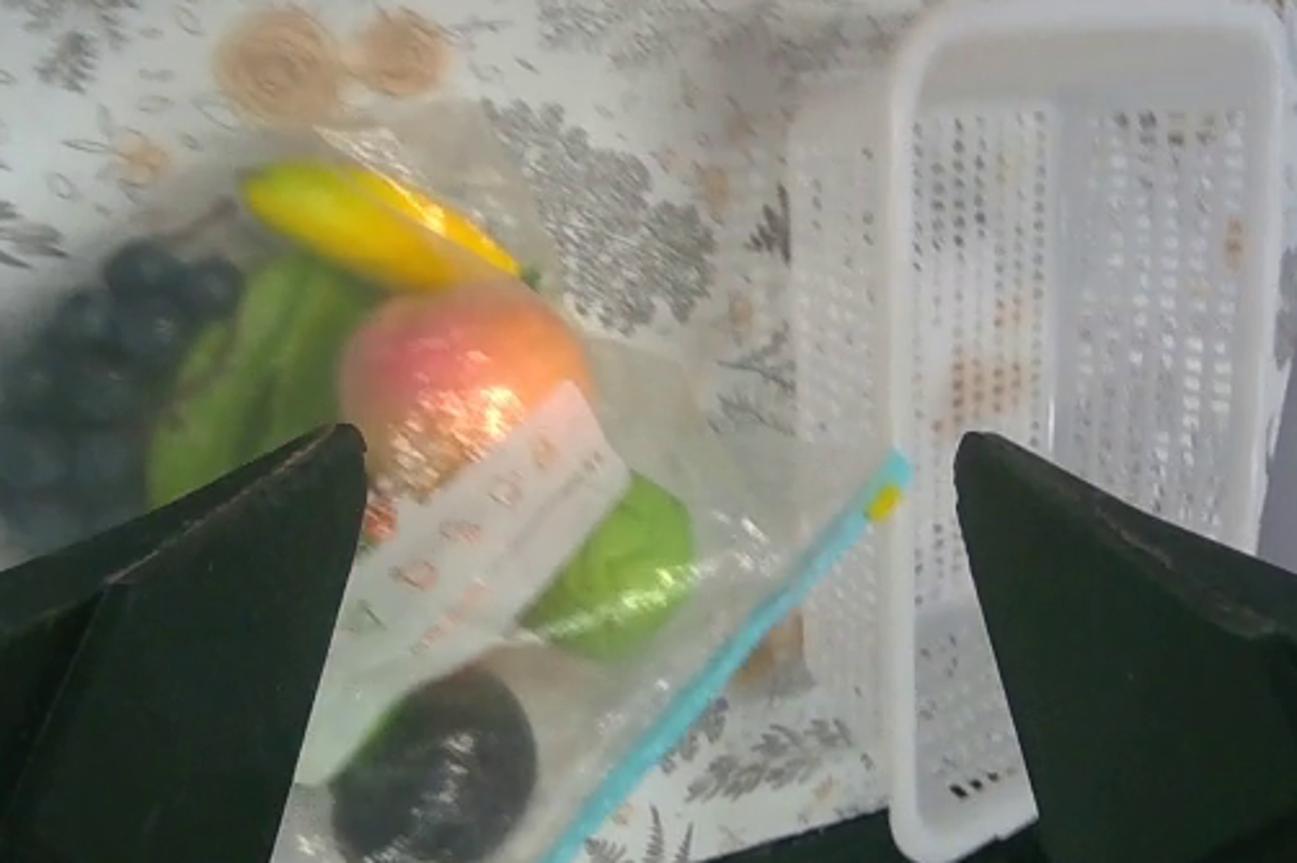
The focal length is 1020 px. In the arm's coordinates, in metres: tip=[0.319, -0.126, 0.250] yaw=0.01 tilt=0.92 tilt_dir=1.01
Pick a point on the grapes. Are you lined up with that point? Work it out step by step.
Grapes: pixel (76, 386)
Spot straight below the gripper: (302, 313)
Offset right in the image ≈ -0.059 m
Offset up in the image ≈ -0.014 m
Image right, in the arm's axes = (cos(yaw), sin(yaw)) = (cos(0.01), sin(0.01)) = (1.000, 0.010)
Image up, in the arm's axes = (-sin(yaw), cos(yaw)) = (-0.010, 1.000)
Move = offset right × image right + offset up × image up = -0.059 × (1.000, 0.010) + (-0.014) × (-0.010, 1.000) = (-0.059, -0.015) m
Target = tip + move = (0.319, -0.126) + (-0.059, -0.015) = (0.260, -0.141) m
Length of the move = √((-0.059)² + (-0.015)²) = 0.061 m
Lined up (within 0.02 m)? 0.061 ≥ 0.02, so no
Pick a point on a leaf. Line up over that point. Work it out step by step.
Leaf: pixel (249, 383)
Spot straight below the gripper: (302, 313)
Offset right in the image ≈ -0.015 m
Offset up in the image ≈ -0.020 m
Image right, in the arm's axes = (cos(yaw), sin(yaw)) = (cos(0.01), sin(0.01)) = (1.000, 0.010)
Image up, in the arm's axes = (-sin(yaw), cos(yaw)) = (-0.010, 1.000)
Move = offset right × image right + offset up × image up = -0.015 × (1.000, 0.010) + (-0.020) × (-0.010, 1.000) = (-0.015, -0.020) m
Target = tip + move = (0.319, -0.126) + (-0.015, -0.020) = (0.304, -0.146) m
Length of the move = √((-0.015)² + (-0.020)²) = 0.025 m
Lined up already (within 0.02 m)? 0.025 ≥ 0.02, so no
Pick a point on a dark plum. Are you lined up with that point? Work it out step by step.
Dark plum: pixel (435, 771)
Spot straight below the gripper: (302, 313)
Offset right in the image ≈ 0.019 m
Offset up in the image ≈ -0.128 m
Image right, in the arm's axes = (cos(yaw), sin(yaw)) = (cos(0.01), sin(0.01)) = (1.000, 0.010)
Image up, in the arm's axes = (-sin(yaw), cos(yaw)) = (-0.010, 1.000)
Move = offset right × image right + offset up × image up = 0.019 × (1.000, 0.010) + (-0.128) × (-0.010, 1.000) = (0.020, -0.128) m
Target = tip + move = (0.319, -0.126) + (0.020, -0.128) = (0.339, -0.254) m
Length of the move = √(0.020² + (-0.128)²) = 0.130 m
Lined up (within 0.02 m)? 0.130 ≥ 0.02, so no
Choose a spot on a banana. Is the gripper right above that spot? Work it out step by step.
Banana: pixel (365, 223)
Spot straight below the gripper: (302, 313)
Offset right in the image ≈ 0.017 m
Offset up in the image ≈ 0.027 m
Image right, in the arm's axes = (cos(yaw), sin(yaw)) = (cos(0.01), sin(0.01)) = (1.000, 0.010)
Image up, in the arm's axes = (-sin(yaw), cos(yaw)) = (-0.010, 1.000)
Move = offset right × image right + offset up × image up = 0.017 × (1.000, 0.010) + 0.027 × (-0.010, 1.000) = (0.017, 0.027) m
Target = tip + move = (0.319, -0.126) + (0.017, 0.027) = (0.336, -0.099) m
Length of the move = √(0.017² + 0.027²) = 0.032 m
Lined up (within 0.02 m)? 0.032 ≥ 0.02, so no
